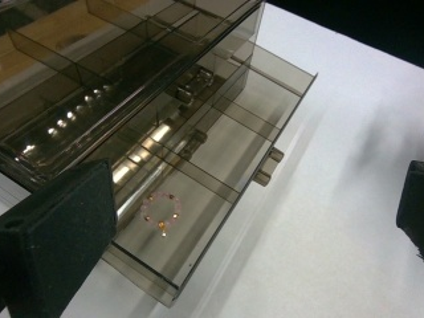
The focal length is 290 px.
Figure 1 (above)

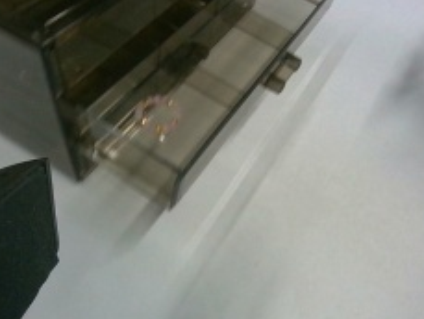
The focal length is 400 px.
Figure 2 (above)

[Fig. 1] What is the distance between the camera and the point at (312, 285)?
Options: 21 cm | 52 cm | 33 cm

21 cm

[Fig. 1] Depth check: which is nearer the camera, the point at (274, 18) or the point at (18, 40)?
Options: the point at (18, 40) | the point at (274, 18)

the point at (18, 40)

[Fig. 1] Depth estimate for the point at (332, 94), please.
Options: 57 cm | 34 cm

34 cm

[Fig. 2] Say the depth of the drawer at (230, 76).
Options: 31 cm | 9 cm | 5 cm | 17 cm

31 cm

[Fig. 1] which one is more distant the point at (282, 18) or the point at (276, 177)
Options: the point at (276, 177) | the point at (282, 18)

the point at (282, 18)

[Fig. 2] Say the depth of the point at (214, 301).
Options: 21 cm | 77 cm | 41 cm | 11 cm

21 cm

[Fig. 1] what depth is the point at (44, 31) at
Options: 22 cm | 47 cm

22 cm

